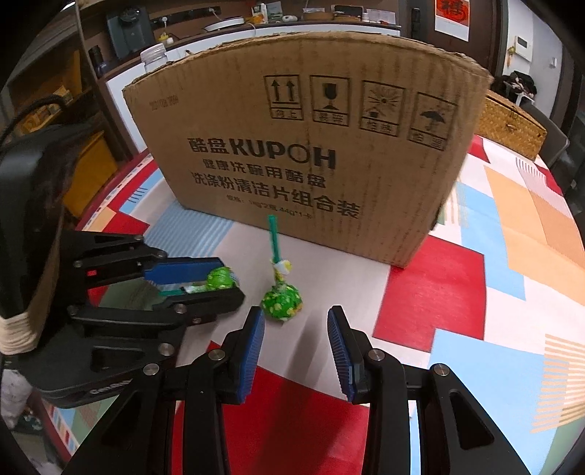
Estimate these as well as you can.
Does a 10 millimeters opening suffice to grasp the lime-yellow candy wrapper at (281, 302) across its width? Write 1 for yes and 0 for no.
0
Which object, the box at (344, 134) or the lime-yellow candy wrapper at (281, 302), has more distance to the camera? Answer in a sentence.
In terms of distance to the camera, between the box at (344, 134) and the lime-yellow candy wrapper at (281, 302) the larger belongs to the lime-yellow candy wrapper.
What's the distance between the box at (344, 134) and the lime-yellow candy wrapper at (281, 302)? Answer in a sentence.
The actual distance between the box at (344, 134) and the lime-yellow candy wrapper at (281, 302) is close to 0.103 meters.
